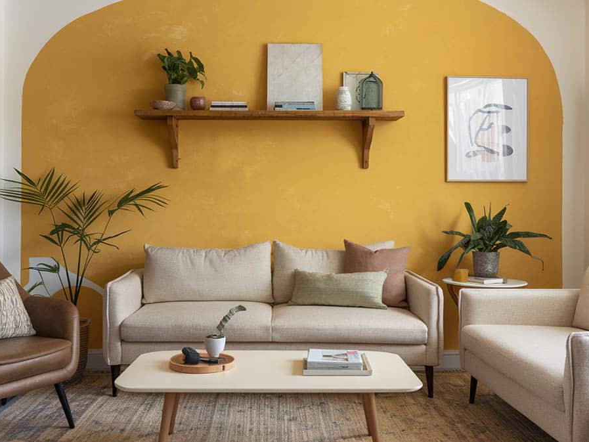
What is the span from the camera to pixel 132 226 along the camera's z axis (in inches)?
163

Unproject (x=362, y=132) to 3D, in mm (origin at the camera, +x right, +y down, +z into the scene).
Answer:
(475, -618, 4162)

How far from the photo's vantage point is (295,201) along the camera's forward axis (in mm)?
4206

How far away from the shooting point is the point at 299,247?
419cm

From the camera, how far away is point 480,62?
4.24 meters

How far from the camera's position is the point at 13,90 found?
4054mm

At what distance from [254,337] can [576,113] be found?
280cm

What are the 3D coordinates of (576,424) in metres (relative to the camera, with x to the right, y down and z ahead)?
(1.05, 0.76, 2.25)

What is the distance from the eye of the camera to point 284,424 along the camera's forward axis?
9.87ft

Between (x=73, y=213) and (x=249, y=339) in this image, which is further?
(x=73, y=213)

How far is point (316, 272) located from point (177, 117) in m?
1.37

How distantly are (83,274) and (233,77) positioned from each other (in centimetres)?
167

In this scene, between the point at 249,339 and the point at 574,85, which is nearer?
the point at 249,339

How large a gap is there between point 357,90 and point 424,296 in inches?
60.5

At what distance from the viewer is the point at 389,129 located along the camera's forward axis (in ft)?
13.8

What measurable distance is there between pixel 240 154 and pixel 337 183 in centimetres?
71

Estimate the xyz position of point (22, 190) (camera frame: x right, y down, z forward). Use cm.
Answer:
(-188, -21, 406)

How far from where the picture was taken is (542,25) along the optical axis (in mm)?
4273

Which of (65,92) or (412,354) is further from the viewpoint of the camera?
(65,92)

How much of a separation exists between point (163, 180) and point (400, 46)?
1918 mm

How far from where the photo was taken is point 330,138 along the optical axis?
419cm
